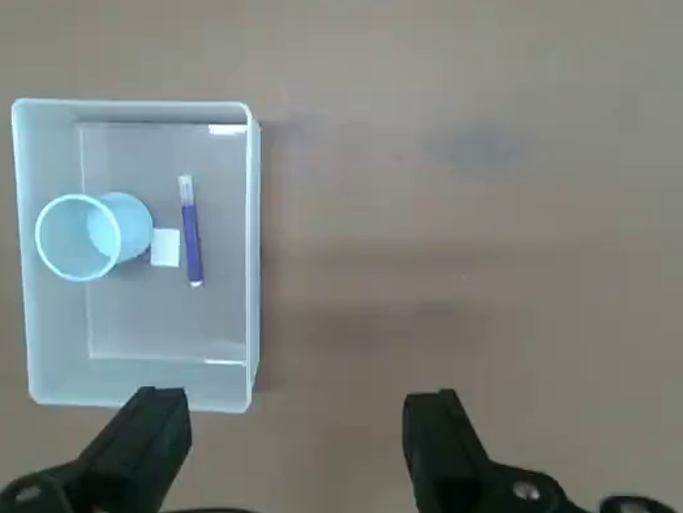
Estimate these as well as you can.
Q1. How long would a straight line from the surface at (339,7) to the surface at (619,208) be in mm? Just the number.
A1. 401

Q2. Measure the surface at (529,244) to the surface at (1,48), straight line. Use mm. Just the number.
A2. 664

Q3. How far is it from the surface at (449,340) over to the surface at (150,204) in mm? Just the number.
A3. 399

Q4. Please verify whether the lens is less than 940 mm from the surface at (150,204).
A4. Yep

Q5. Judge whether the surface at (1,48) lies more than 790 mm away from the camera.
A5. Nope

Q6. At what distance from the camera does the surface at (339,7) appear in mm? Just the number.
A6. 559

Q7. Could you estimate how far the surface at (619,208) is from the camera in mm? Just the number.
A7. 596

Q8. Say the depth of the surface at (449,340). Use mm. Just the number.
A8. 628

